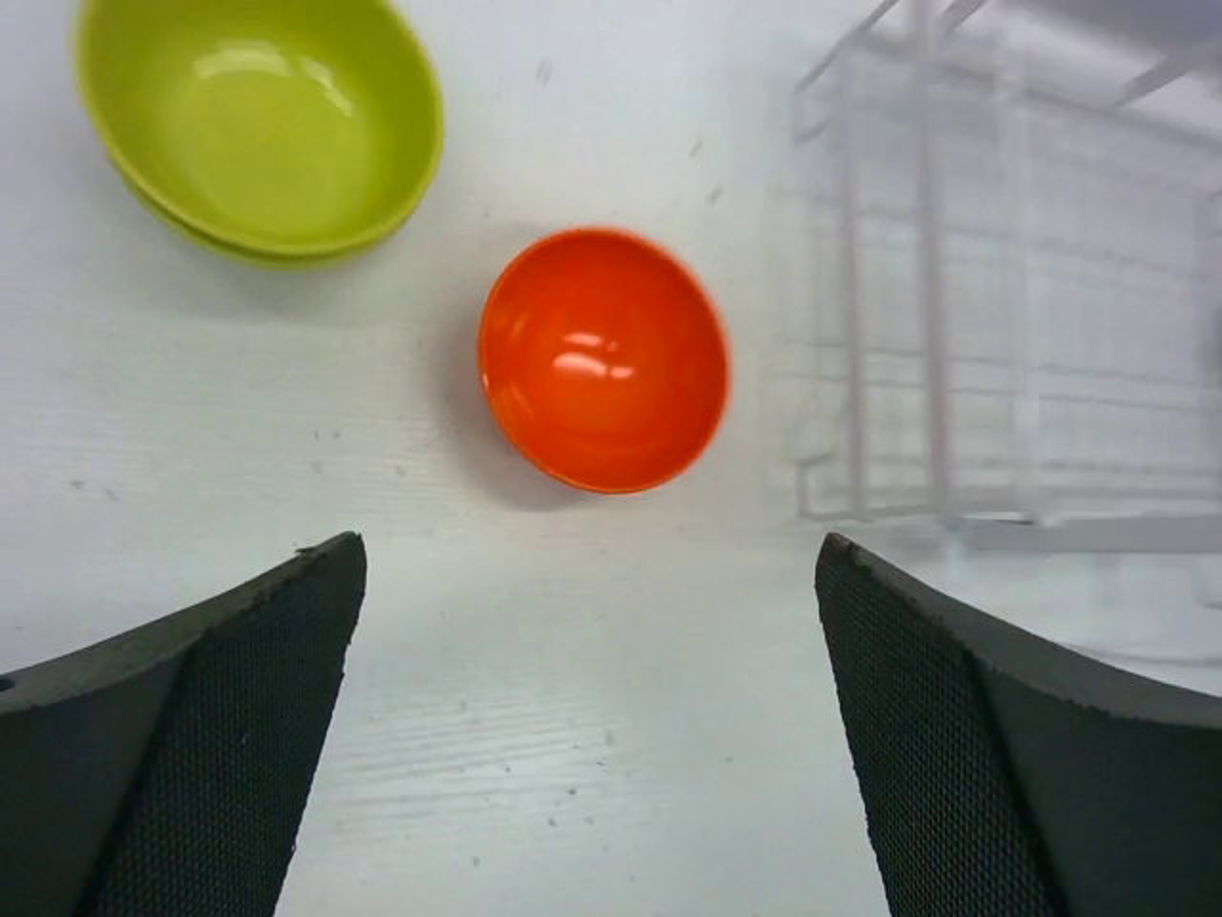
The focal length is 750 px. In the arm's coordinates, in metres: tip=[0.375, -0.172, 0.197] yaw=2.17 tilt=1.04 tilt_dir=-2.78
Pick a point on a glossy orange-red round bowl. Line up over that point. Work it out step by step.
Glossy orange-red round bowl: at (604, 352)
Spot straight below the gripper: (433, 581)
Gap right in the picture ≈ 0.068 m
Gap up in the picture ≈ 0.103 m
Picture right, in the arm's axes = (cos(yaw), sin(yaw)) = (cos(2.17), sin(2.17)) = (-0.564, 0.826)
Picture up, in the arm's axes = (-sin(yaw), cos(yaw)) = (-0.826, -0.564)
Move = gap right · picture right + gap up · picture up = 0.068 · (-0.564, 0.826) + 0.103 · (-0.826, -0.564) = (-0.123, -0.002) m
New position = tip + move = (0.375, -0.172) + (-0.123, -0.002) = (0.252, -0.174) m
Length of the move = √((-0.123)² + (-0.002)²) = 0.123 m
Lined up before the move (within 0.02 m)? 0.123 ≥ 0.02, so no
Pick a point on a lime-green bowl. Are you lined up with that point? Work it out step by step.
Lime-green bowl: at (273, 123)
Spot straight below the gripper: (433, 581)
Gap right in the picture ≈ -0.075 m
Gap up in the picture ≈ 0.178 m
Picture right, in the arm's axes = (cos(yaw), sin(yaw)) = (cos(2.17), sin(2.17)) = (-0.564, 0.826)
Picture up, in the arm's axes = (-sin(yaw), cos(yaw)) = (-0.826, -0.564)
Move = gap right · picture right + gap up · picture up = -0.075 · (-0.564, 0.826) + 0.178 · (-0.826, -0.564) = (-0.105, -0.162) m
New position = tip + move = (0.375, -0.172) + (-0.105, -0.162) = (0.270, -0.334) m
Length of the move = √((-0.105)² + (-0.162)²) = 0.193 m
Lined up (within 0.02 m)? 0.193 ≥ 0.02, so no
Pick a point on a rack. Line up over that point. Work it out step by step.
Rack: at (1016, 354)
Spot straight below the gripper: (433, 581)
Gap right in the picture ≈ 0.366 m
Gap up in the picture ≈ 0.146 m
Picture right, in the arm's axes = (cos(yaw), sin(yaw)) = (cos(2.17), sin(2.17)) = (-0.564, 0.826)
Picture up, in the arm's axes = (-sin(yaw), cos(yaw)) = (-0.826, -0.564)
Move = gap right · picture right + gap up · picture up = 0.366 · (-0.564, 0.826) + 0.146 · (-0.826, -0.564) = (-0.327, 0.220) m
New position = tip + move = (0.375, -0.172) + (-0.327, 0.220) = (0.048, 0.048) m
Length of the move = √((-0.327)² + 0.220²) = 0.394 m
Lined up before the move (within 0.02 m)? 0.394 ≥ 0.02, so no
